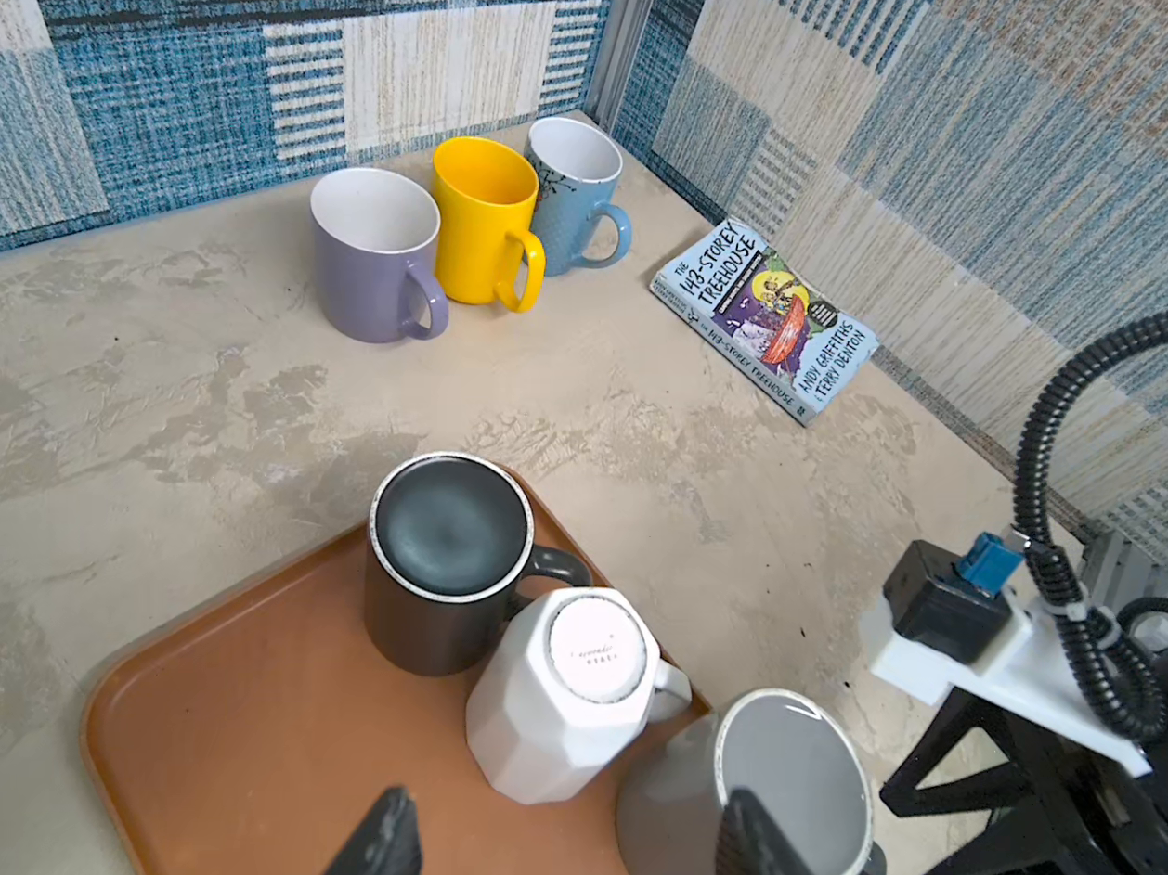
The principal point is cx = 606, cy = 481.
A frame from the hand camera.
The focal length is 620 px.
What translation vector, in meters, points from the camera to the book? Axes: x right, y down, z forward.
(0.153, -0.168, 0.611)
